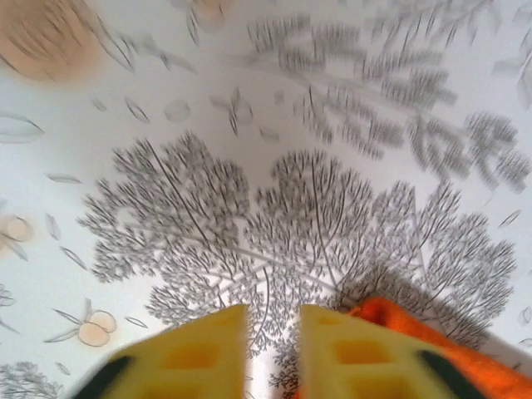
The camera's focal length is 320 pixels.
What lateral correction lines the TCP up with the orange cloth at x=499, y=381?
[A] 9.0 cm to the left [B] 9.0 cm to the right
Answer:
B
In the tool frame, where vertically is the orange cloth compared with the gripper's line of pointing?
[A] 4.9 cm up [B] 4.9 cm down
Answer:
B
How deep is the orange cloth relative to the fingertips, in the gripper's pointing direction, in centimeters?
Answer:
1.4 cm
